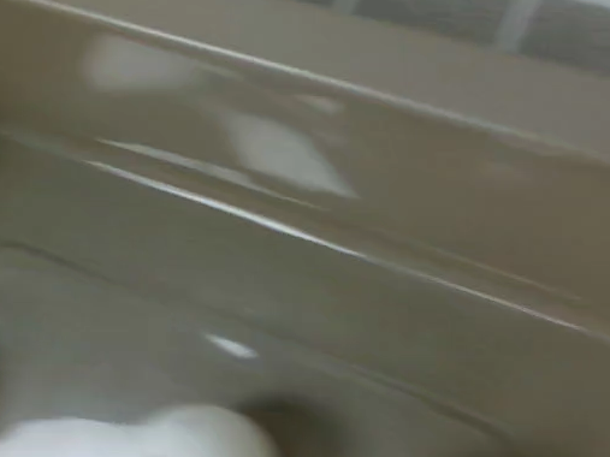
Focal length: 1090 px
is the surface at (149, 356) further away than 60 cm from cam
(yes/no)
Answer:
No
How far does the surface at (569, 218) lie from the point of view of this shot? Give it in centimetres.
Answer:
Roughly 22.5 cm
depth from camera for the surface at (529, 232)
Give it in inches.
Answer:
Roughly 9.6 in
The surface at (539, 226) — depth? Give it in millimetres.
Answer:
Roughly 238 mm
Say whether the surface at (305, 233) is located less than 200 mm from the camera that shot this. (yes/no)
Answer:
No
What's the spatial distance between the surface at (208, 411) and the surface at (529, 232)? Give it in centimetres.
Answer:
Roughly 9.7 cm
